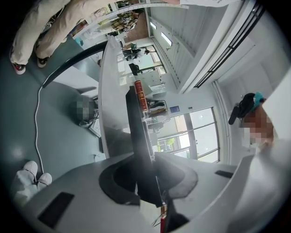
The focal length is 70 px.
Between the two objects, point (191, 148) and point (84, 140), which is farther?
point (191, 148)

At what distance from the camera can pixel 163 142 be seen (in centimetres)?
321.7

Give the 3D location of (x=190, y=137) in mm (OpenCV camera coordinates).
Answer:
(2193, 1007, 2998)

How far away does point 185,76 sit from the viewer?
2.08 metres

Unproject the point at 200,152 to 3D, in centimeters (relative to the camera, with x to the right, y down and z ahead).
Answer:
(289.9, 186.3, 286.4)

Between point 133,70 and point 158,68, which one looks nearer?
point 133,70

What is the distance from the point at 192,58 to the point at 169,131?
2.97 metres

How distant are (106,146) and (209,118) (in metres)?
4.38

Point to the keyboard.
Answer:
(139,147)

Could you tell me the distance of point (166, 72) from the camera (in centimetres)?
325.1

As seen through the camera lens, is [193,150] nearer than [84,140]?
No

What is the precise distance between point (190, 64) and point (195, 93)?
1.78 m

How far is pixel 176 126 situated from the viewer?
3.17 meters

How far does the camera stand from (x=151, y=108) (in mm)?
2853

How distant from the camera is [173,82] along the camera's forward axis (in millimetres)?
3075

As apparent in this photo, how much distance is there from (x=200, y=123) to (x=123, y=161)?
4.00 metres

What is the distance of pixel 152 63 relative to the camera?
3.40 meters

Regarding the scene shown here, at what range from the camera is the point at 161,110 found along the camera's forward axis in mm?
2818
